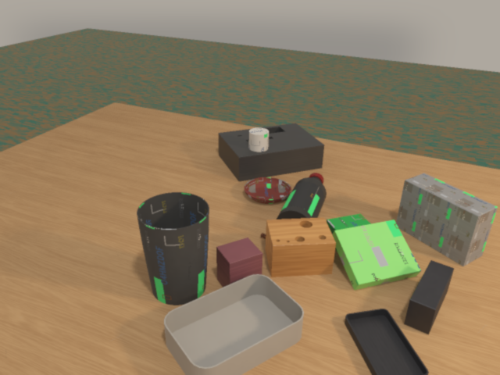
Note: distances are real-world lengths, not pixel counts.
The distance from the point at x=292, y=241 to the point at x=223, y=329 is 0.159 m.
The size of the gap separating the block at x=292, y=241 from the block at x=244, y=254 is 0.023 m.
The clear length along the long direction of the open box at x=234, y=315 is 0.150 m.
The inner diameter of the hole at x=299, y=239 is 0.014 m.
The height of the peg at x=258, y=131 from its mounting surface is 0.037 m.
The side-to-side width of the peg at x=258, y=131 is 0.040 m.
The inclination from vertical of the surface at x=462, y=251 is 1 deg.
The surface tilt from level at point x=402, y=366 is 0 deg.
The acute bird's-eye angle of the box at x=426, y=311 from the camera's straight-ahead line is 34 deg.
